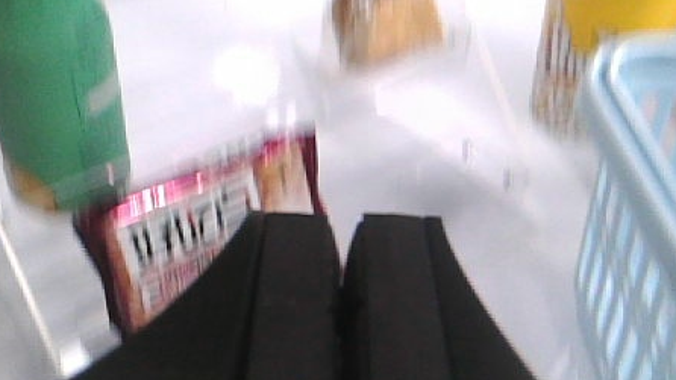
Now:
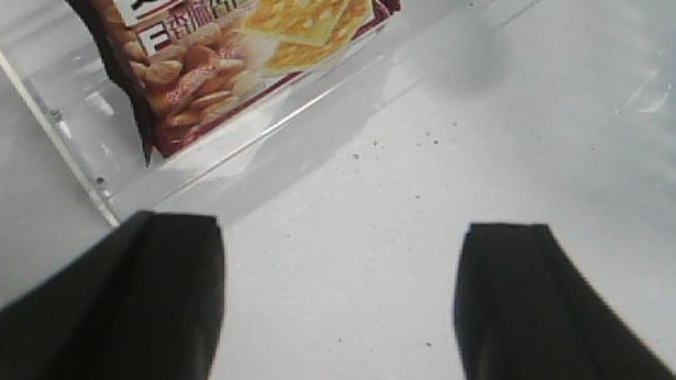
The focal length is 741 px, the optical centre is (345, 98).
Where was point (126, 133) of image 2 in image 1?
hidden
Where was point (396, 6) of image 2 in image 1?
hidden
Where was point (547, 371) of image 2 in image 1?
on the gripper
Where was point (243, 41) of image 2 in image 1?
hidden
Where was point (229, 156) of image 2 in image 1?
out of view
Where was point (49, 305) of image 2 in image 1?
on the gripper
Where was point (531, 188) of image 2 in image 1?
out of view
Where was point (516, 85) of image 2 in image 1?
hidden
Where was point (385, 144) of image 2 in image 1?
out of view
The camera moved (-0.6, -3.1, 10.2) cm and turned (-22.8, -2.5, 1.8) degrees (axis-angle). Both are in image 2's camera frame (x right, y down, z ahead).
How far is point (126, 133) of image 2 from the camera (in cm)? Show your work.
Match in image 1: hidden, so can't triangulate
Depth by eye ≈ 37.4 cm
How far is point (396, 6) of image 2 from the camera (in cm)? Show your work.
Match in image 1: hidden, so can't triangulate
Depth by eye ≈ 39.7 cm
